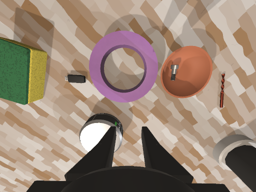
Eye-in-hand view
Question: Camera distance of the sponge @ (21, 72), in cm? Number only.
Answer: 14.5

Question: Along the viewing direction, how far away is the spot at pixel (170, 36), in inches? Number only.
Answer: 6.4

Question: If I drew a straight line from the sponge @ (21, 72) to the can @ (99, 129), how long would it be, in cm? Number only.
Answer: 15.0

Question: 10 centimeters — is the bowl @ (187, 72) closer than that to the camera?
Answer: No

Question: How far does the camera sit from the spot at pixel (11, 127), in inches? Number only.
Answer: 8.6

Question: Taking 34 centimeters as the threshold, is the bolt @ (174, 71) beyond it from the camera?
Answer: No

